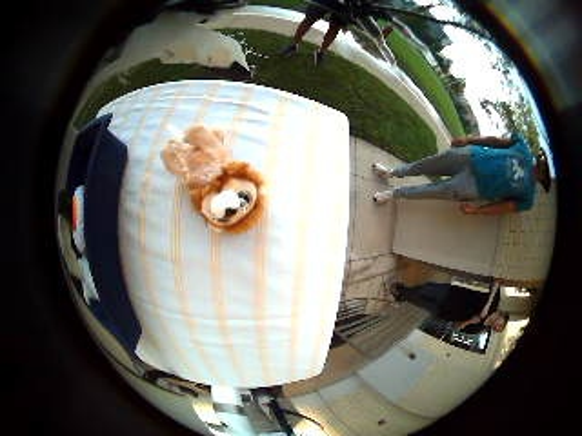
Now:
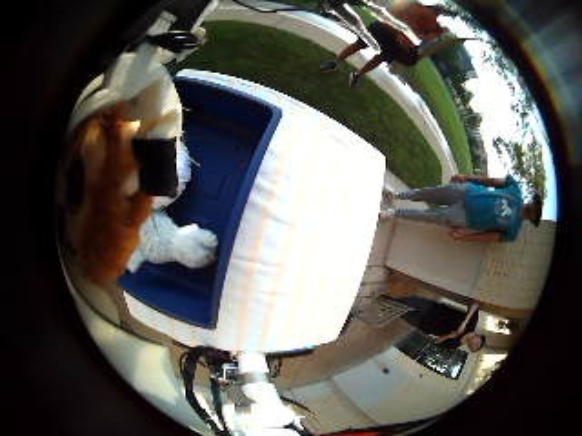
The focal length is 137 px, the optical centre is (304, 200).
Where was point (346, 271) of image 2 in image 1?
[300, 311]
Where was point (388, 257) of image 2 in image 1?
[394, 243]
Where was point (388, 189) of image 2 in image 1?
[380, 168]
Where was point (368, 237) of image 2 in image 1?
[331, 253]
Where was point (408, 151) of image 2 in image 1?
[396, 124]
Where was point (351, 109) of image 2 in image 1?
[321, 89]
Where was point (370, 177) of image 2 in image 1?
[316, 150]
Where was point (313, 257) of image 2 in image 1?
[227, 300]
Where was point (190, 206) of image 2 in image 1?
out of view
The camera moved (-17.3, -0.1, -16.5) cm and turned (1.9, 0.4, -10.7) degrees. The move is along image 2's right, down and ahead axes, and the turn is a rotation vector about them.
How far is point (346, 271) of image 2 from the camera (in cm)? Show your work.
In image 1: (300, 311)
Lens distortion: too large to triangulate
Depth by eye ≈ 37.1 cm
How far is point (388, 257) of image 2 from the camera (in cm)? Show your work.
In image 1: (394, 243)
Lens distortion: too large to triangulate
Depth by eye ≈ 160.7 cm
